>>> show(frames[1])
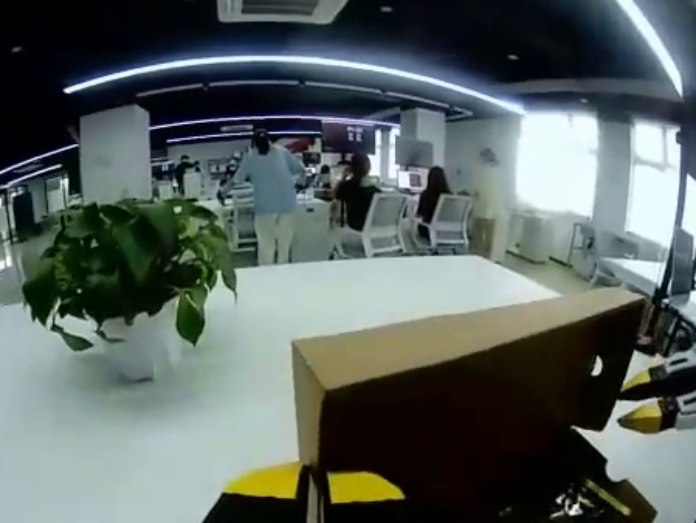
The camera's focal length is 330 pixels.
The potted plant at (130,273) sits 0.35 metres from the camera.
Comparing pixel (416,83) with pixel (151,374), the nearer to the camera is pixel (151,374).
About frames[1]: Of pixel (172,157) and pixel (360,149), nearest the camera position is pixel (360,149).
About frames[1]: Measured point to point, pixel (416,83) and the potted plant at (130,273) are 5.27 metres apart.
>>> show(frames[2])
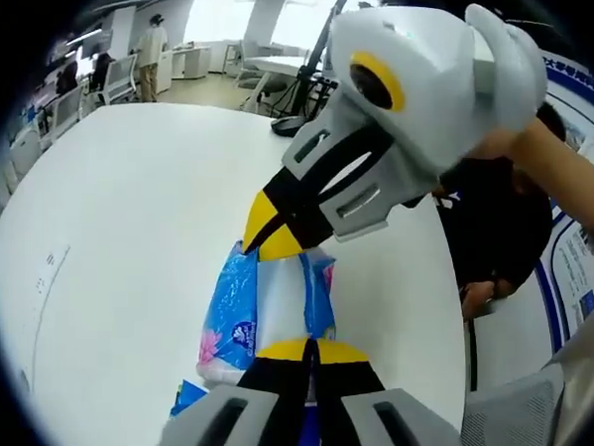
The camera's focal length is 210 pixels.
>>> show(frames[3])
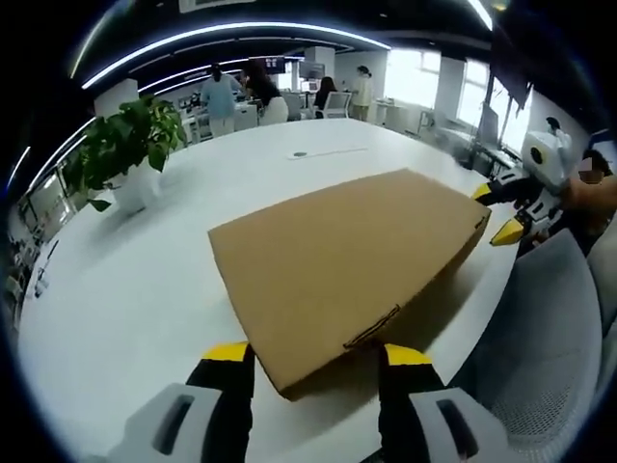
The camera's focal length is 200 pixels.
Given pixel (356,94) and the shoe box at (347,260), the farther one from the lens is pixel (356,94).
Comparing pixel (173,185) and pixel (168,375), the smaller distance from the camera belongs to pixel (168,375).
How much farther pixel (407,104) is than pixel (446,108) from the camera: 0.64 metres.
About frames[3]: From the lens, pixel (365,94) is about 2.60 metres away.
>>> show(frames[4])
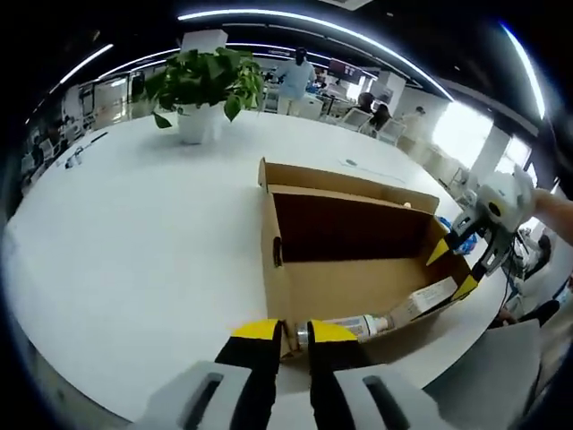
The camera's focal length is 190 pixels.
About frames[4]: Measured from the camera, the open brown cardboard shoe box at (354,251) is 0.28 metres away.
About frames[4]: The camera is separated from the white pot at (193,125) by 0.40 metres.
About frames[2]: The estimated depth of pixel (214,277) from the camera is 0.19 metres.
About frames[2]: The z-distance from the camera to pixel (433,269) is 0.26 metres.
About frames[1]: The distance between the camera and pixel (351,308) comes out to 0.74 metres.
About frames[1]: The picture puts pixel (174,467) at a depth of 0.28 metres.
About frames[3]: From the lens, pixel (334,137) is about 0.71 metres away.
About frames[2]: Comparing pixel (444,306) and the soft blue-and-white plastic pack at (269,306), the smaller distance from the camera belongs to the soft blue-and-white plastic pack at (269,306).
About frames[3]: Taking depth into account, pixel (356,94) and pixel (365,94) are 0.17 metres apart.
